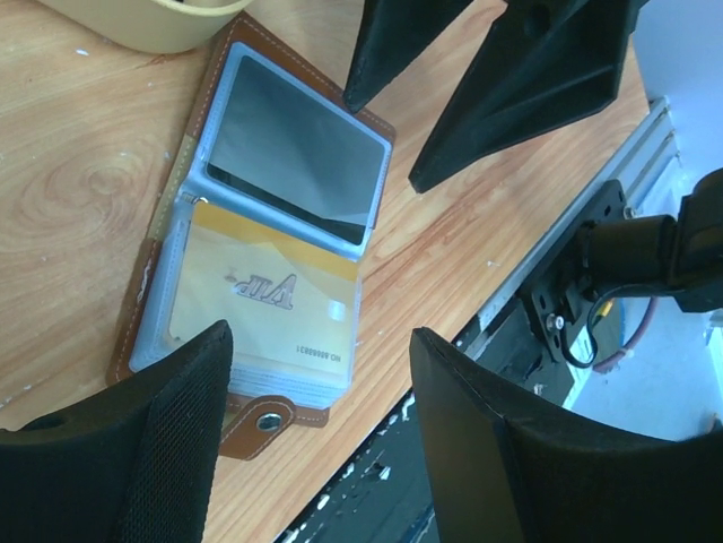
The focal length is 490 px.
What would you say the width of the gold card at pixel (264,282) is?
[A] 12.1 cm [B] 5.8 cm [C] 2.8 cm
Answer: B
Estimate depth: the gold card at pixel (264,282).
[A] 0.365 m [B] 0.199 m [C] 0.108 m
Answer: B
